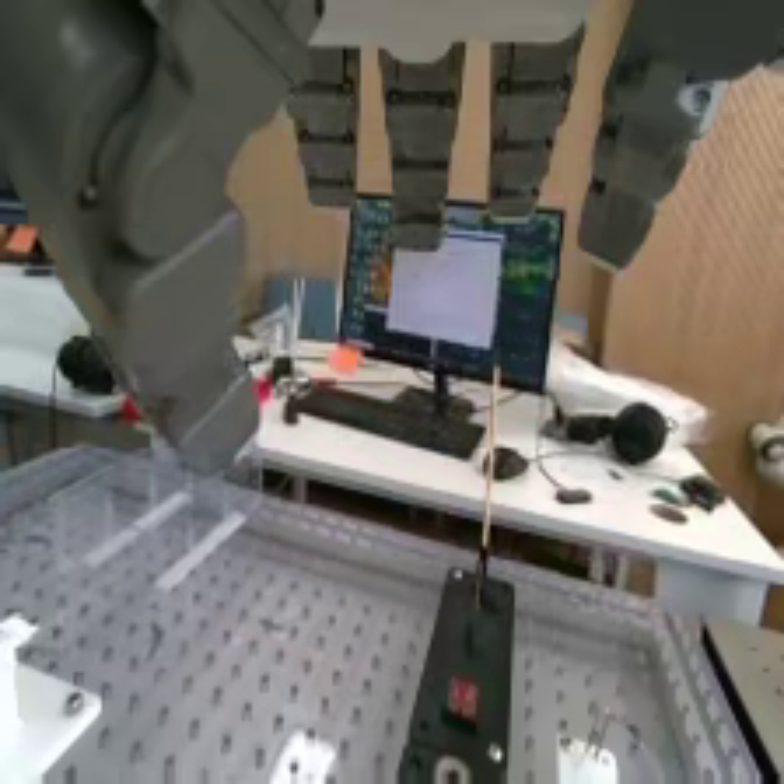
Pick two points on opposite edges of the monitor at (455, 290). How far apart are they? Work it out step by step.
Physical size ≈ 51.7 cm
Opposite edges: (348, 278), (550, 302)
Size in the image = sqrt((550 - 348)^2 + (302 - 278)^2) = 203 px
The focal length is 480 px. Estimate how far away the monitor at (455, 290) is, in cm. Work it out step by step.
Distance = focal length * physical size / size in the image = 480 * 51.7 / 203 = 122.2 cm
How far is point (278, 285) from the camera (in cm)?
299.4
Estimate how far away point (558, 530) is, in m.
0.81
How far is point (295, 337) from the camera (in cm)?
155.1
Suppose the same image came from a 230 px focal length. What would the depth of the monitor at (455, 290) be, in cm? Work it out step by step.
Distance = focal length * physical size / size in the image = 230 * 51.7 / 203 = 58.6 cm
